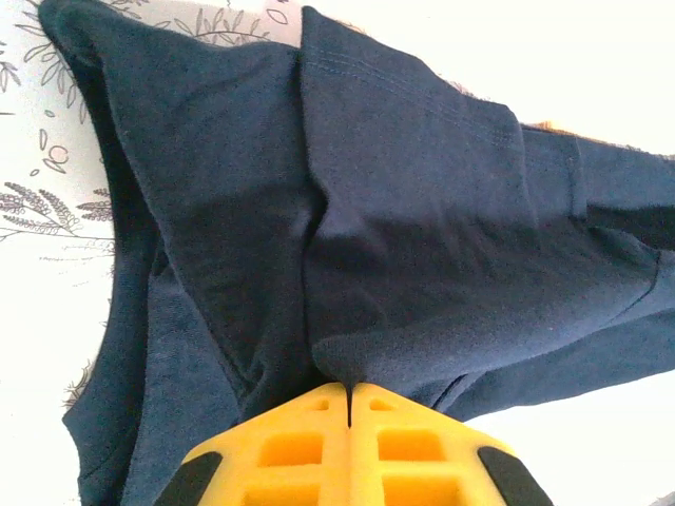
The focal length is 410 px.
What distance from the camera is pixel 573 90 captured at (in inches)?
10.04

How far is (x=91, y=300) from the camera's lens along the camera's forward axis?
0.505ft

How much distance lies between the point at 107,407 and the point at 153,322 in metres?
0.04

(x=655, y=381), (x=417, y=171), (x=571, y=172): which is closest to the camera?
(x=417, y=171)

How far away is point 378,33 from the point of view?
0.632ft

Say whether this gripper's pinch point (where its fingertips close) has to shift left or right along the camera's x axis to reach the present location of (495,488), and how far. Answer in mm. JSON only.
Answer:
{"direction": "right", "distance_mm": 18}

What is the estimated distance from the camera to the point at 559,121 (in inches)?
9.97

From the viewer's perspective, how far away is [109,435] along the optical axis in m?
0.16

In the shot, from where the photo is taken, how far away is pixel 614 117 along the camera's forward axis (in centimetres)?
27.6

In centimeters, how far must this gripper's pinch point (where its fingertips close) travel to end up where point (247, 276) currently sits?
7.9

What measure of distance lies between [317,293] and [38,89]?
12.2 cm

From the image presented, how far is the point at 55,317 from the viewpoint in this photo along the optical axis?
0.491 ft

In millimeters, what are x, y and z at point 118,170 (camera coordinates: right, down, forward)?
(-82, -31, 151)

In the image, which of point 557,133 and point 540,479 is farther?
point 540,479

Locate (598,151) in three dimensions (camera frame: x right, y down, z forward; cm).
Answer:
(17.2, -6.8, 27.1)

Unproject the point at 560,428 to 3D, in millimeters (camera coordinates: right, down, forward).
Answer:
(157, 125, 291)

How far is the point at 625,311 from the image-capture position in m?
0.27

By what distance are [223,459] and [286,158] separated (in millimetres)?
133

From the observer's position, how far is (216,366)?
6.74 inches

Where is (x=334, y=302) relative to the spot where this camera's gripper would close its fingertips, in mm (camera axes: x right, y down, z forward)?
(-4, -15, 69)

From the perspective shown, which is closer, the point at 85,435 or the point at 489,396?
the point at 85,435

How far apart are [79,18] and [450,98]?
0.16m

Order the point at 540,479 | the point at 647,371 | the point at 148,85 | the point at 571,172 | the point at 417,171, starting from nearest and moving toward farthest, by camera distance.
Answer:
the point at 148,85, the point at 417,171, the point at 571,172, the point at 540,479, the point at 647,371

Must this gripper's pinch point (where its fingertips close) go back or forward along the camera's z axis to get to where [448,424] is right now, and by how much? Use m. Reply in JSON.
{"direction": "back", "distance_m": 0.023}

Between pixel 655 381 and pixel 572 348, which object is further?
pixel 655 381

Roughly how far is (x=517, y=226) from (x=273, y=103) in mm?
157

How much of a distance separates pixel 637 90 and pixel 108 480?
1.255 ft
